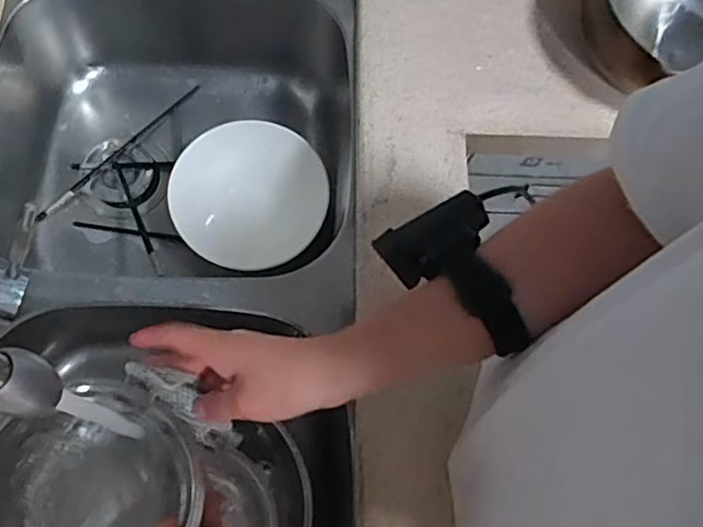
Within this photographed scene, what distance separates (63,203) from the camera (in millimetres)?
717

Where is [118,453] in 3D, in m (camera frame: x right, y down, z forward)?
(-0.170, 0.136, 0.447)

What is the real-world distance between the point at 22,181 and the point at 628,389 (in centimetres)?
72.7

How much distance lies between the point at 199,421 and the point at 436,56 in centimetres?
42.8

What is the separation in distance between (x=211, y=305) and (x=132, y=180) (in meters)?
0.29

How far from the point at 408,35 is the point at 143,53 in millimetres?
371

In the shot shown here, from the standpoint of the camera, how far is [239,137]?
706mm

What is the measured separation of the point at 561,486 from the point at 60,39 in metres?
0.65

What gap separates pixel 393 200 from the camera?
59.2 centimetres

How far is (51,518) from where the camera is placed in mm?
416

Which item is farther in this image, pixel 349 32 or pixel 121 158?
pixel 121 158

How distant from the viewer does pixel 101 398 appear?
1.441ft

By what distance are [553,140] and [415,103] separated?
0.451 feet

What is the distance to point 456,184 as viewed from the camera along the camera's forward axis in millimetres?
606

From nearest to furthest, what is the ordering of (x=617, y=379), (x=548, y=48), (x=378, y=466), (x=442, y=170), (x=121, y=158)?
(x=617, y=379)
(x=378, y=466)
(x=442, y=170)
(x=548, y=48)
(x=121, y=158)

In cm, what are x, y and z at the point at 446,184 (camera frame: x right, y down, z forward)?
(8.4, -7.7, 60.3)

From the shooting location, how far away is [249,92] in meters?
0.79

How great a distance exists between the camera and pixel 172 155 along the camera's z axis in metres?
0.75

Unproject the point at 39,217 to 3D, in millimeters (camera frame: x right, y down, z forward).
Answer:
(-376, -55, 698)

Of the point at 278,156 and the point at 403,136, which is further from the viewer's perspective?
the point at 278,156

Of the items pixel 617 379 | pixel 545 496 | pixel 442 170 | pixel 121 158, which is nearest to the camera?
pixel 617 379

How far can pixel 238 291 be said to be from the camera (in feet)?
1.85
